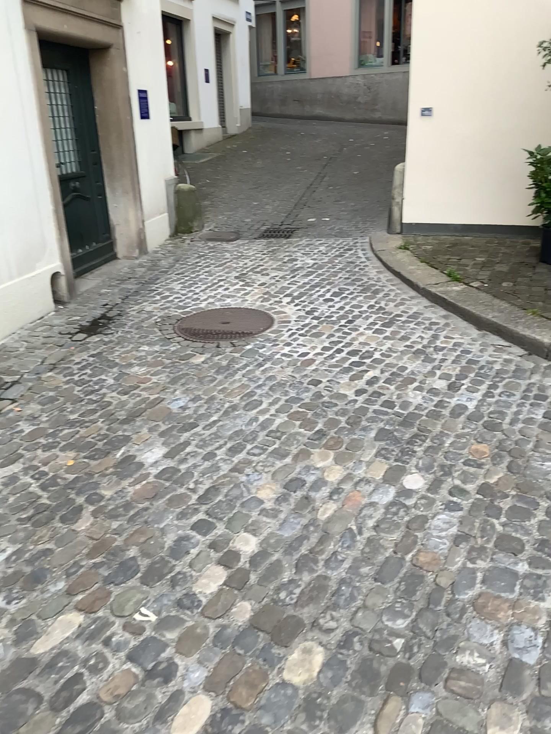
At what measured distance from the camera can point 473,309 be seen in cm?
431

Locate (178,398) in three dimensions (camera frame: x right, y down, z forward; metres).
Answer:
(-0.52, 0.21, 3.28)

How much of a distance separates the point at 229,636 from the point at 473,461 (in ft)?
4.36

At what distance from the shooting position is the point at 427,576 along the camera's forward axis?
2.00 metres

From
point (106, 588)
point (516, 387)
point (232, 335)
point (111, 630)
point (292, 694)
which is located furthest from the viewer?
point (232, 335)

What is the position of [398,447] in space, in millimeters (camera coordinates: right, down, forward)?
(558, 396, 2736)

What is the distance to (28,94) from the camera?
427 cm

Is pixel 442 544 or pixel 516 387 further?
pixel 516 387

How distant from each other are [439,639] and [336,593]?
1.12ft

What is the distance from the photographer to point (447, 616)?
6.05ft

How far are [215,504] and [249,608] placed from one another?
0.56m

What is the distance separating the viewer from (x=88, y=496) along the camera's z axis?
8.19ft

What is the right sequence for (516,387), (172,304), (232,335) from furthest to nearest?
1. (172,304)
2. (232,335)
3. (516,387)

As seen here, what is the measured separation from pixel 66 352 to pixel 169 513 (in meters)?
1.99

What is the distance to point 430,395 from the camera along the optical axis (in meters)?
3.18

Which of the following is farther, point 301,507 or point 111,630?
point 301,507

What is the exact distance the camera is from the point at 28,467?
272 centimetres

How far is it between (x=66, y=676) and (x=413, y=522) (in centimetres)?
126

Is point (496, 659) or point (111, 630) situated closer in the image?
point (496, 659)

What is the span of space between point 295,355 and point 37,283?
6.70 ft

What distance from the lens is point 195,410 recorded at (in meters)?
3.15

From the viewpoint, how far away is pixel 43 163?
4.53 meters

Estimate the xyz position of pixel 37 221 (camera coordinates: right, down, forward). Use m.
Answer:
(-1.73, -1.01, 4.46)
